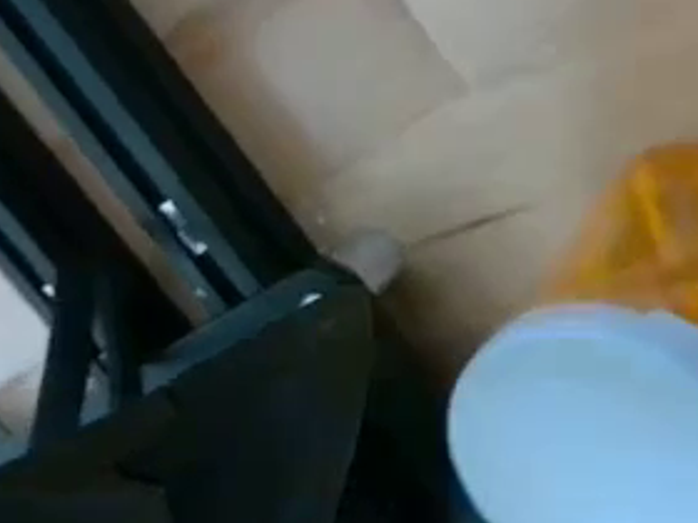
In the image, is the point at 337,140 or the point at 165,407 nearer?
the point at 165,407

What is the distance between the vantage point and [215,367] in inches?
3.40

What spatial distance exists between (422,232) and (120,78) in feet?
0.241

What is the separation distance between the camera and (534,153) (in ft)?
0.522

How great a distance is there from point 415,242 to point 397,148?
0.023 meters

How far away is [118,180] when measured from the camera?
0.642ft

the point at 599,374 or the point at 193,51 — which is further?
the point at 193,51

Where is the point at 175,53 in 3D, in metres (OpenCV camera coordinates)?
(-0.039, -0.048, 0.195)

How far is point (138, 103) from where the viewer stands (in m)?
0.187

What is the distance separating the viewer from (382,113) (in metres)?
0.173

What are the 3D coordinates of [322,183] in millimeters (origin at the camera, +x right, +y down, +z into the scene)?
(-5, -18, 192)

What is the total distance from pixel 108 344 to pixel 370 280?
0.072 m

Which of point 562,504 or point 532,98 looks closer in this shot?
point 562,504

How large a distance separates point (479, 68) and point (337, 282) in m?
0.052

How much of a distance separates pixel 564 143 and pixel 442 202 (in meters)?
0.033

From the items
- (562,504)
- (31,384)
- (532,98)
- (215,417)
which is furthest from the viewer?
(31,384)

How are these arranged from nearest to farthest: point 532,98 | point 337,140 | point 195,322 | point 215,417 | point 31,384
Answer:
point 215,417 → point 532,98 → point 337,140 → point 195,322 → point 31,384

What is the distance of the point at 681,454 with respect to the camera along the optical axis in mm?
91

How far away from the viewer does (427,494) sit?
0.620 feet

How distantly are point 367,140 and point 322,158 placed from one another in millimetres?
14

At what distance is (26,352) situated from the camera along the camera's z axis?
0.285 metres

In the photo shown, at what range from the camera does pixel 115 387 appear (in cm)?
21.0

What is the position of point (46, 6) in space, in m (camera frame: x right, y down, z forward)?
(-0.062, -0.054, 0.182)
